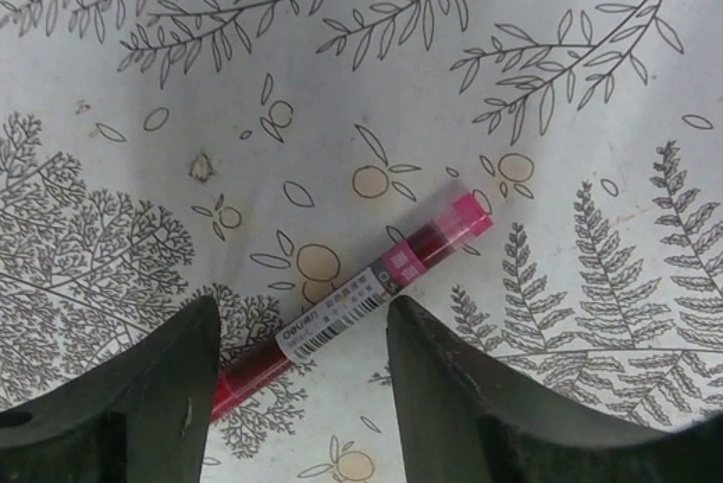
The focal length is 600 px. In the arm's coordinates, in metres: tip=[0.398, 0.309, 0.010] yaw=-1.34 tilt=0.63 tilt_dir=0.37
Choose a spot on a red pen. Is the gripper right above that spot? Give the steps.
Red pen: pixel (364, 302)
Spot straight below the gripper: (303, 307)
Offset right in the image ≈ 0.016 m
Offset up in the image ≈ 0.001 m
Image right, in the arm's axes = (cos(yaw), sin(yaw)) = (cos(-1.34), sin(-1.34)) = (0.229, -0.973)
Image up, in the arm's axes = (-sin(yaw), cos(yaw)) = (0.973, 0.229)
Move = offset right · image right + offset up · image up = 0.016 · (0.229, -0.973) + 0.001 · (0.973, 0.229) = (0.005, -0.015) m
New position = tip + move = (0.398, 0.309) + (0.005, -0.015) = (0.403, 0.294) m
Distance to move = √(0.005² + (-0.015)²) = 0.016 m
Lined up (within 0.02 m)? 0.016 < 0.02, so yes
